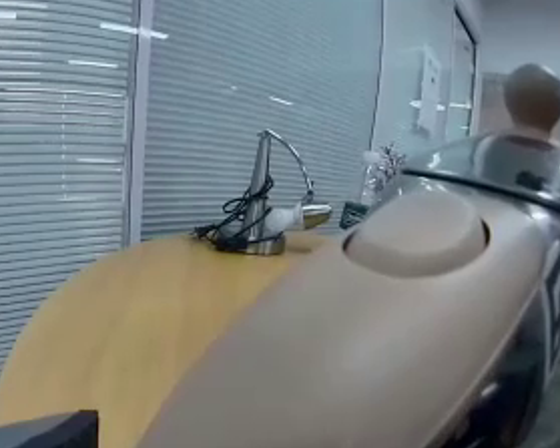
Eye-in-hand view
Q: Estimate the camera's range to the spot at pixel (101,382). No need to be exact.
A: 19 centimeters
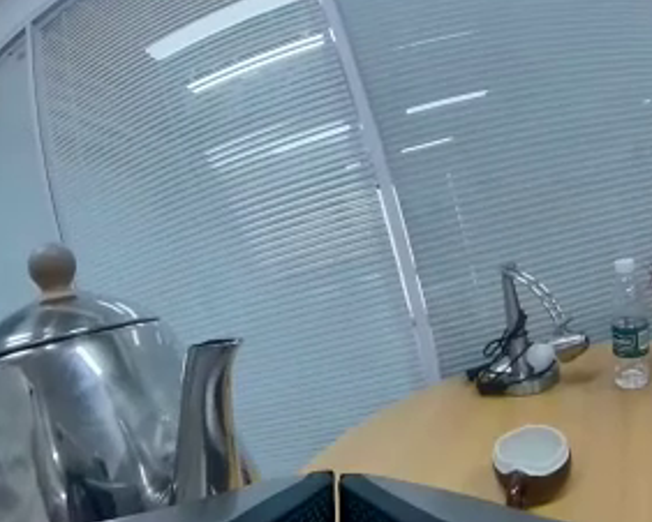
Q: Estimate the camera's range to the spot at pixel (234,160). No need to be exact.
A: 96 centimeters
